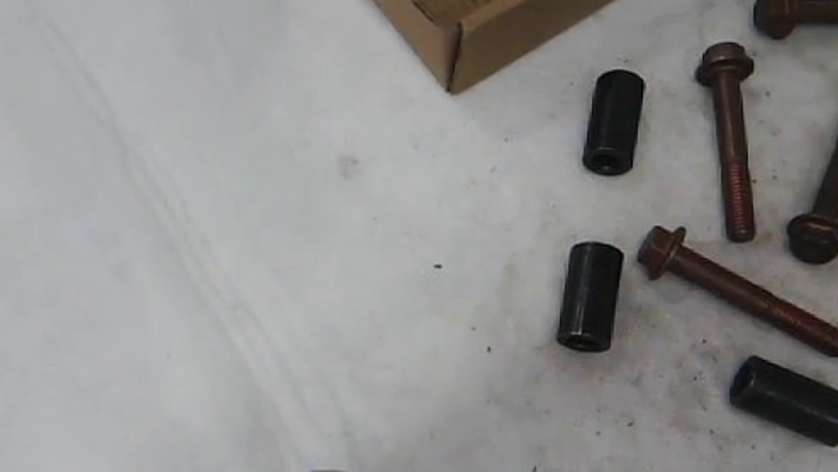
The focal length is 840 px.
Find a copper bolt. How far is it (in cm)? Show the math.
Position in the image: (725, 67)
Edges: (724, 43), (726, 235)
Size in pixels = √((726 - 724)² + (235 - 43)²) = 192 px
True size ≈ 7.2 cm
Depth = focal length × true size / size in pixels = 840 × 7.2 / 192 = 31.5 cm
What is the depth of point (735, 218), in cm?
28.6
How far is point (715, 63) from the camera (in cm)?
30.3
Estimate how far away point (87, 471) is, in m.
0.257
